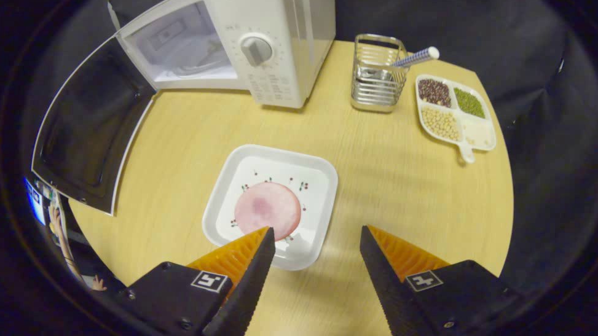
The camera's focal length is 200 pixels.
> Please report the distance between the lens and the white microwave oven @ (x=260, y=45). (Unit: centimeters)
17.5 cm
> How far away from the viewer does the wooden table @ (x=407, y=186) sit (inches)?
9.3 in
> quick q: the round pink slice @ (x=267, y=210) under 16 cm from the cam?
no
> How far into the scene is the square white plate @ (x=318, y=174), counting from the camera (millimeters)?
258 mm
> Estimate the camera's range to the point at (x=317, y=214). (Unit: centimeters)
23.6 cm
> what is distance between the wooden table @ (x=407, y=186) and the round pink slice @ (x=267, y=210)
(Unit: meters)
0.188 m
